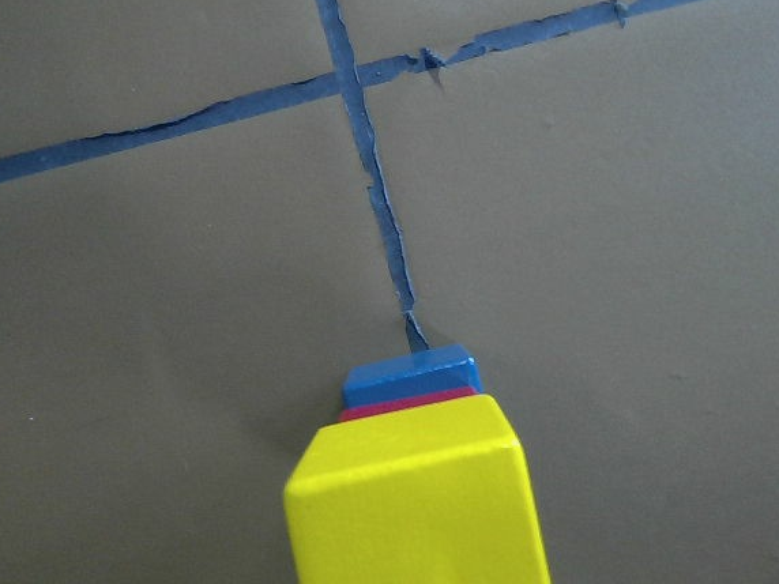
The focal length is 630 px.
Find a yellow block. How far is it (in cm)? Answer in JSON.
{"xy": [409, 496], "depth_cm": 14.0}
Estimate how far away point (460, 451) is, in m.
0.141
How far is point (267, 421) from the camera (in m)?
0.273
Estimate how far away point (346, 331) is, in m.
0.276
